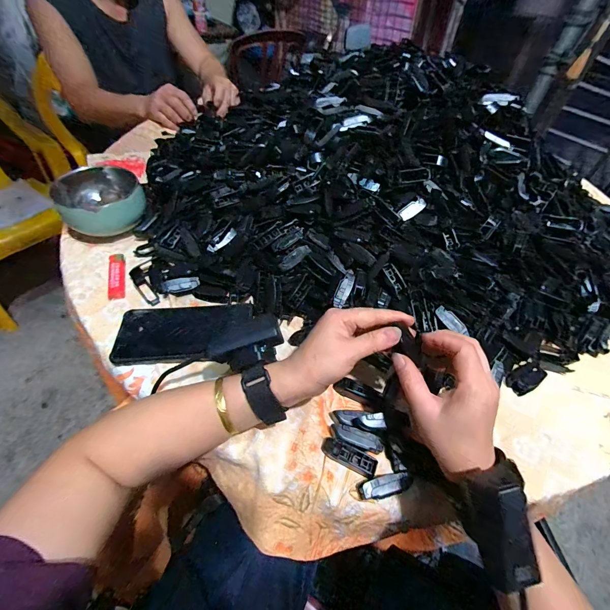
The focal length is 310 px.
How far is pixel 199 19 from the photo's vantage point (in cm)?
156.5

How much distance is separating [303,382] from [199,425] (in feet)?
0.384

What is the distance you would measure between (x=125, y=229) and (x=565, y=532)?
4.934 feet

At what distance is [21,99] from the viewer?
163.2cm

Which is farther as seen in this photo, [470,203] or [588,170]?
[588,170]

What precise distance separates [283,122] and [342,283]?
0.875 feet

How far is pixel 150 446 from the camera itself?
0.284 metres

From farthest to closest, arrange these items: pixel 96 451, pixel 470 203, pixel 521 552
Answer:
pixel 470 203 > pixel 96 451 > pixel 521 552

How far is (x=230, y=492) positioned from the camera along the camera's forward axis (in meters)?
0.331

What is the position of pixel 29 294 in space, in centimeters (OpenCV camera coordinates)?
(-119.6, -4.5, 132.9)

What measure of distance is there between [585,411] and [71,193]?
30.34 inches

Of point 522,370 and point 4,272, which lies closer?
point 522,370

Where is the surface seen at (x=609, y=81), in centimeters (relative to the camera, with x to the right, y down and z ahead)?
(177.3, -130.0, 178.3)

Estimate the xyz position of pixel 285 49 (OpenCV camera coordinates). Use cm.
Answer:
(-9.2, -119.8, 143.7)

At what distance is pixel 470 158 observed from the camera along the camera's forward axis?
0.458 m

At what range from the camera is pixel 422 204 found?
42.4 centimetres

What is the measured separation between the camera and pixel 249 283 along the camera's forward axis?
416 millimetres

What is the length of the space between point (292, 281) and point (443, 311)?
0.195 m

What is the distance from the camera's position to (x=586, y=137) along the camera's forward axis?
1.984 m

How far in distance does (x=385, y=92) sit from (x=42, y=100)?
4.483 ft

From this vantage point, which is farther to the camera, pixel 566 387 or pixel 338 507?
pixel 566 387

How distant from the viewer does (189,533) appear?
384mm

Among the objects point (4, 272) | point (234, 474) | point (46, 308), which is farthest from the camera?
point (46, 308)
